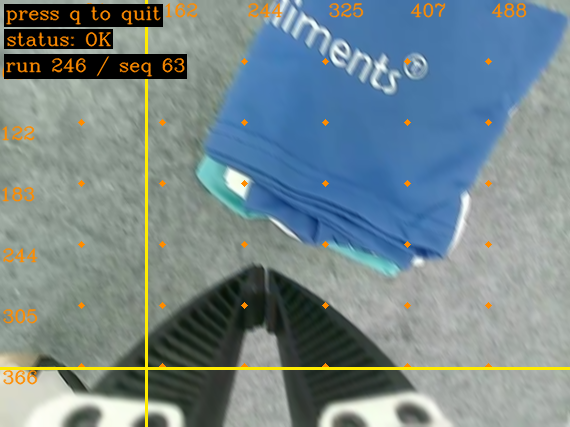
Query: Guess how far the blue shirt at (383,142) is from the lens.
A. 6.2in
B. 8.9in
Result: B. 8.9in
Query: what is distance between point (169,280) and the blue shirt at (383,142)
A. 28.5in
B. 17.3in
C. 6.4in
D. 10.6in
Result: C. 6.4in
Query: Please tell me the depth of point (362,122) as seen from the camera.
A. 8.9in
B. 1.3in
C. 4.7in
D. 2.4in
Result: A. 8.9in
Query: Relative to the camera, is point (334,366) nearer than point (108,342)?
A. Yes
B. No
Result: A. Yes
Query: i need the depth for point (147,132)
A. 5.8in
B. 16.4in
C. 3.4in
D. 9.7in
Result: D. 9.7in
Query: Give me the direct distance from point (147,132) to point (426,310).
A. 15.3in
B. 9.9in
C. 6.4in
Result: B. 9.9in
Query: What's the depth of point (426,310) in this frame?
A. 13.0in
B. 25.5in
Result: A. 13.0in
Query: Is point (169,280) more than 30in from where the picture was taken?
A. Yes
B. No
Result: B. No
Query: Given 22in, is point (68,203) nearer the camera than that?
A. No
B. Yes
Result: B. Yes
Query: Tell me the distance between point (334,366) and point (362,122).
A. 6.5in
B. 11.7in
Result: A. 6.5in
